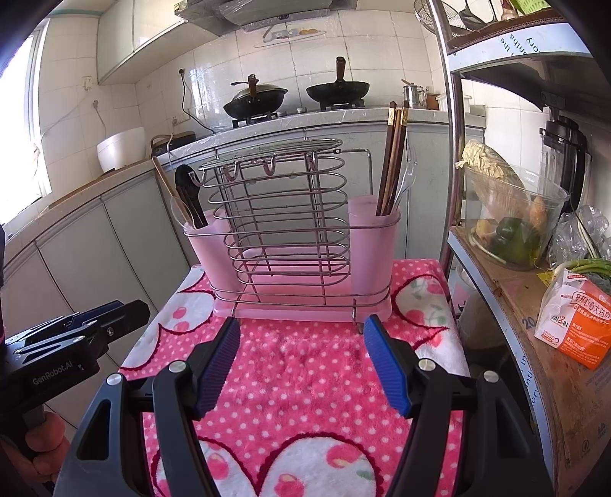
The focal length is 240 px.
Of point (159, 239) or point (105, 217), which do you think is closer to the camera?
point (105, 217)

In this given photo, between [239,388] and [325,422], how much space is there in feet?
0.375

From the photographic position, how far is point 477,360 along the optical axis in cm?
46.2

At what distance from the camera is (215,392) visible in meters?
0.079

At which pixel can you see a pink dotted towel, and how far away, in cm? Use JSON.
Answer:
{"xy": [306, 375], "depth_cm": 26.4}

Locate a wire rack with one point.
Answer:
(290, 245)

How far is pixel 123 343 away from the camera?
2.395 feet

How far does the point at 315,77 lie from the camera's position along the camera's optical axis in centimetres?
108.5

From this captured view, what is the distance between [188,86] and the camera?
3.736 feet

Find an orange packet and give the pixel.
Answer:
(573, 321)

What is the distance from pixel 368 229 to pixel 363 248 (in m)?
0.025

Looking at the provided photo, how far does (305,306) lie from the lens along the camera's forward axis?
314 mm

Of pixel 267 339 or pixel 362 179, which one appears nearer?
pixel 267 339

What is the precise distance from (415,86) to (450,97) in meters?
0.744

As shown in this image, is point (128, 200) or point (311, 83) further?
point (311, 83)

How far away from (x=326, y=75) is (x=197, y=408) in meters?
1.537

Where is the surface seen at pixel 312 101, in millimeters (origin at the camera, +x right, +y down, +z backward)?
(53, -953, -1177)

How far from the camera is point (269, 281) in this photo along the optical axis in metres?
0.365

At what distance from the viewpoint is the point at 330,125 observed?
780 mm

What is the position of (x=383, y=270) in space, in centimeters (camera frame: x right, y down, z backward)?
(9.2, 1.1, -26.4)
